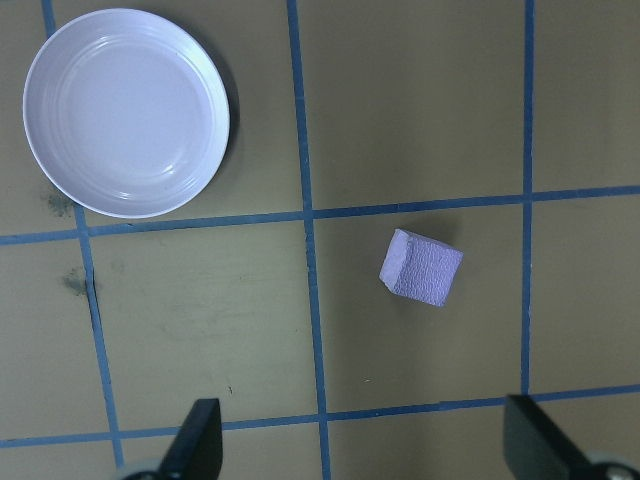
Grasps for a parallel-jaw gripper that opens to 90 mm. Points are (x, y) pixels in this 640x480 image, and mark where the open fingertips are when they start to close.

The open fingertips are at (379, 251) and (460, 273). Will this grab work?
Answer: Yes

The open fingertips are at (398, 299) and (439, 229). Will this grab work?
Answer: Yes

